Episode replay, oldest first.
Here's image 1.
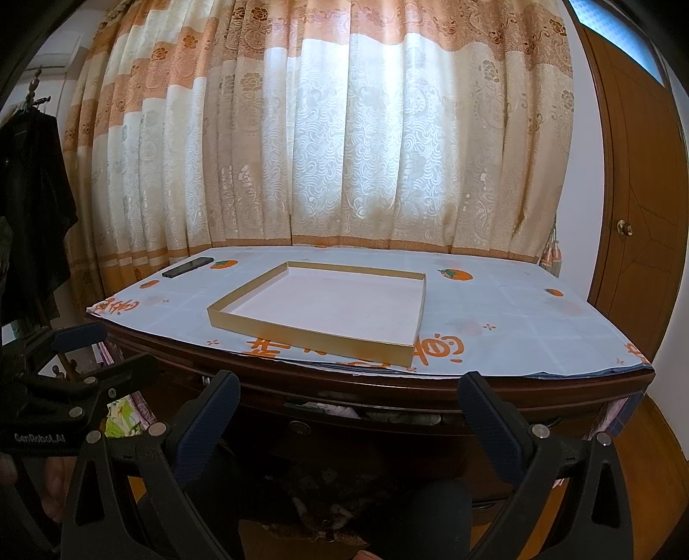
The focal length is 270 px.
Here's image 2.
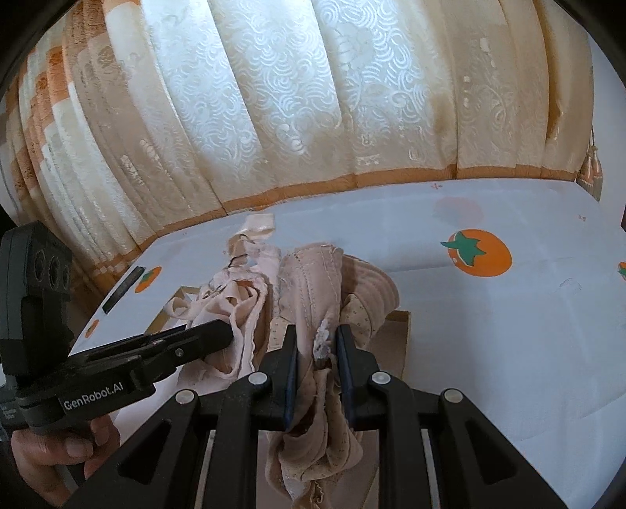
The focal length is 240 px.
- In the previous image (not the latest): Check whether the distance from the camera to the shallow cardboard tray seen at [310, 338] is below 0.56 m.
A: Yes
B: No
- A
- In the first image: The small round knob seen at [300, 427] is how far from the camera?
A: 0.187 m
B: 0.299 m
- B
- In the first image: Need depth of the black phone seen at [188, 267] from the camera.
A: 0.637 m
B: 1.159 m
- A
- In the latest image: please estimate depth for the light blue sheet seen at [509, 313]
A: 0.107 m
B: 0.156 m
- B
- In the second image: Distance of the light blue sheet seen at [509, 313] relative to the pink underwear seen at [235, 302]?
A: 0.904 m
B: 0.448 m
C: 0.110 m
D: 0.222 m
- D
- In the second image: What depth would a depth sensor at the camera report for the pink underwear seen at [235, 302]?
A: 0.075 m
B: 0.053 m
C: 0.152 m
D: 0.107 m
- C
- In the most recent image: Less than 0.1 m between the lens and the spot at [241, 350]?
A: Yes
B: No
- B
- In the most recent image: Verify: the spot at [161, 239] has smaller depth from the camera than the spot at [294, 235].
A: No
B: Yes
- A
